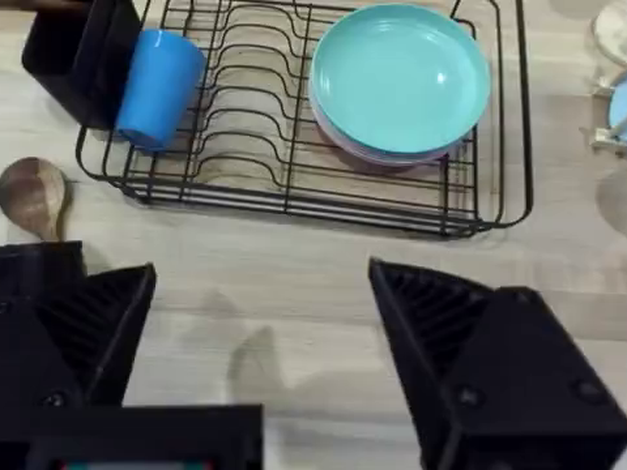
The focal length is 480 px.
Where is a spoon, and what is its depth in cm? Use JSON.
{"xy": [33, 200], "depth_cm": 50.6}
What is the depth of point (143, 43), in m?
0.468
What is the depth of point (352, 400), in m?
0.442
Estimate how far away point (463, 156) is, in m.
0.515
